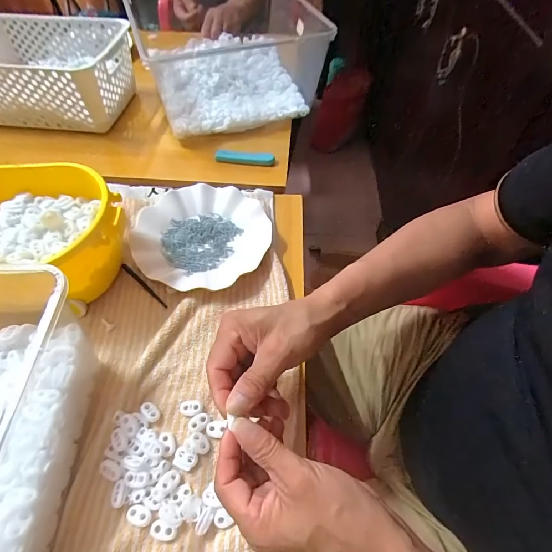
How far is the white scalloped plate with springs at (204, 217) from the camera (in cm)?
46.6
